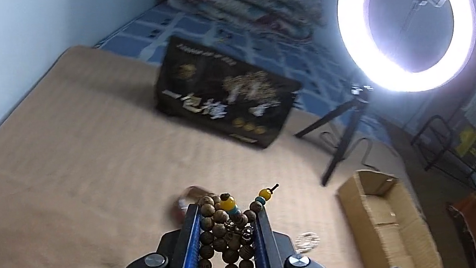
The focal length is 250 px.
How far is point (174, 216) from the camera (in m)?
0.311
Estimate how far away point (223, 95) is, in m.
0.415
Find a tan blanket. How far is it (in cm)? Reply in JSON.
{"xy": [75, 183], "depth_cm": 28.7}
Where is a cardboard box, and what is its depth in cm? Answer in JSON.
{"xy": [391, 234], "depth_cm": 40.5}
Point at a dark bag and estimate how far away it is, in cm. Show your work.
Pixel: (222, 93)
Endpoints: (160, 70), (286, 116)
Size in the image = √((286 − 160)² + (116 − 70)²) = 134 px
Actual size ≈ 22.9 cm
Depth = focal length × actual size ÷ size in the image = 250 × 22.9 ÷ 134 = 42.7 cm
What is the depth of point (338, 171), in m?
0.504
